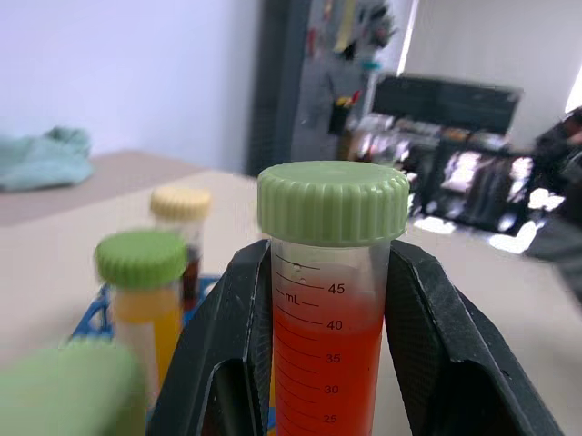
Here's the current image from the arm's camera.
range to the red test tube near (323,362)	8.2 cm.
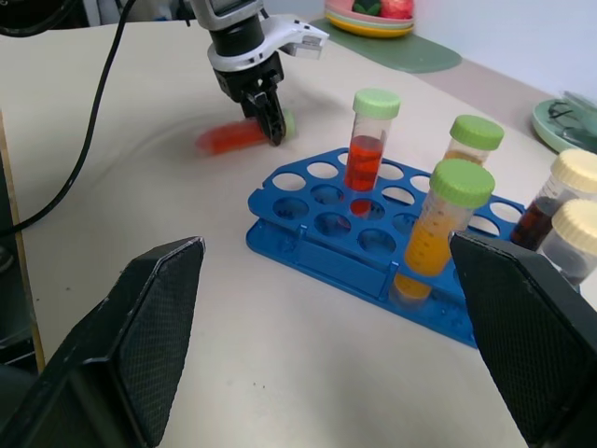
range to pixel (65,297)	25.4 cm.
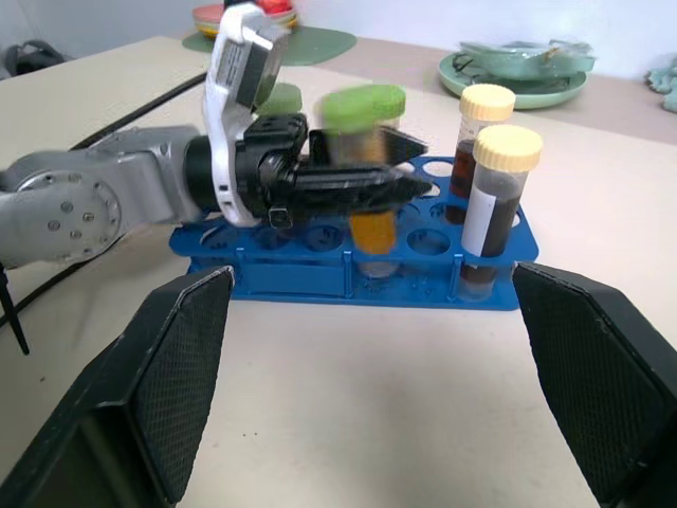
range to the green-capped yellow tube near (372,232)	25.6 cm.
